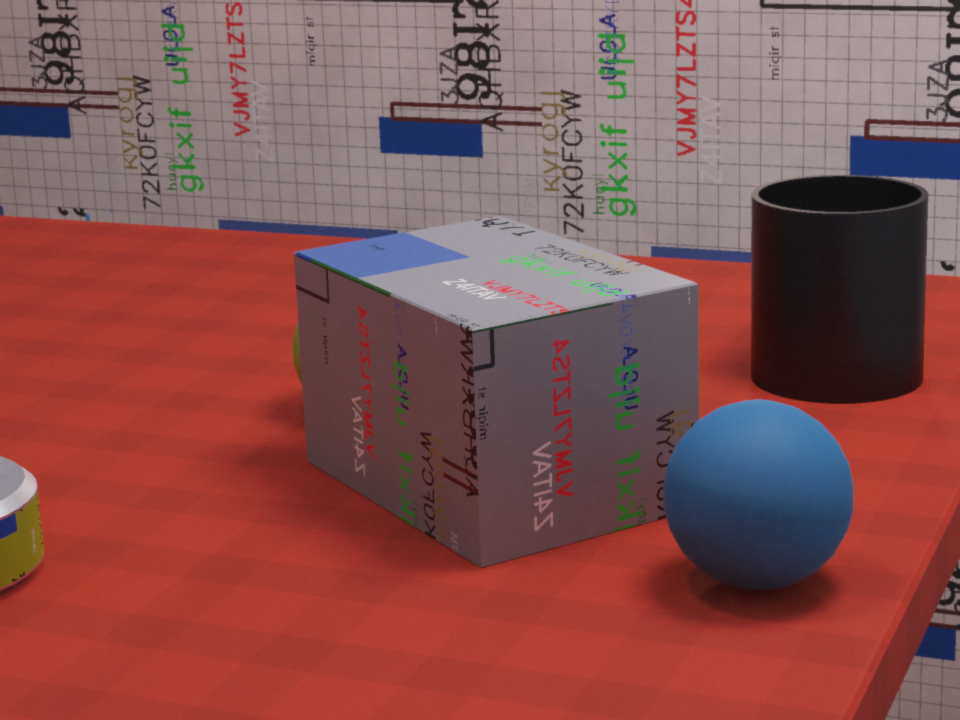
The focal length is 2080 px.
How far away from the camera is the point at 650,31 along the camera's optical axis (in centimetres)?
138.3

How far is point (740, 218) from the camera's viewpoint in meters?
1.397

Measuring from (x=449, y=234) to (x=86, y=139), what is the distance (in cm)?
76.7

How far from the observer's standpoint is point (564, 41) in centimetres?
140.8

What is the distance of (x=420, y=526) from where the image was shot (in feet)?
2.624

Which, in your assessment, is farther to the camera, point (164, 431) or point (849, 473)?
point (164, 431)

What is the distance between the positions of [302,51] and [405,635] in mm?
840

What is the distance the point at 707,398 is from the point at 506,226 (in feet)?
0.436

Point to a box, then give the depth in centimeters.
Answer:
(496,382), 74.7 centimeters

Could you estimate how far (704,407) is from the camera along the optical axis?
36.65 inches

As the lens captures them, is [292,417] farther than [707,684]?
Yes

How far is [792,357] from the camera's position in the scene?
93.1 cm

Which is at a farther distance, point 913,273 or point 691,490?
point 913,273

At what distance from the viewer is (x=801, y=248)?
0.914 meters

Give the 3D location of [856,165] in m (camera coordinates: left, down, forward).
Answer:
(-0.245, -0.127, 1.356)

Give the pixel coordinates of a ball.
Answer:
(758, 494)

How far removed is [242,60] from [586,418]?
798mm

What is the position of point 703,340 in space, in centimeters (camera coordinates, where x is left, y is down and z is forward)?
(-11.0, -1.0, 102.9)

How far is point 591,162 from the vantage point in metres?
1.425
